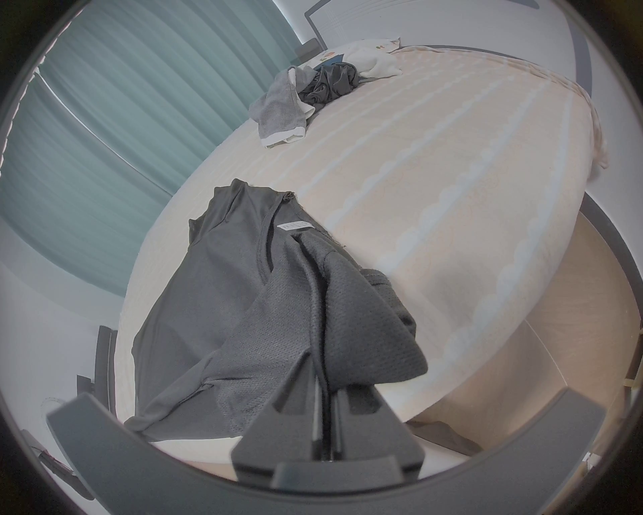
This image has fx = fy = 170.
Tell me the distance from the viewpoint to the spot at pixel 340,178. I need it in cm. 20.0 centimeters
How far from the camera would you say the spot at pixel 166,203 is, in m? 1.219 meters
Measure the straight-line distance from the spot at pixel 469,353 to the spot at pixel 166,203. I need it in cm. 197.5 centimeters
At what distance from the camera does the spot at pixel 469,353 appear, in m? 0.080 meters
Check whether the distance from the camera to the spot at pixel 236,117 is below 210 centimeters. yes
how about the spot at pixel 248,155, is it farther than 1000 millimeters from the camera no
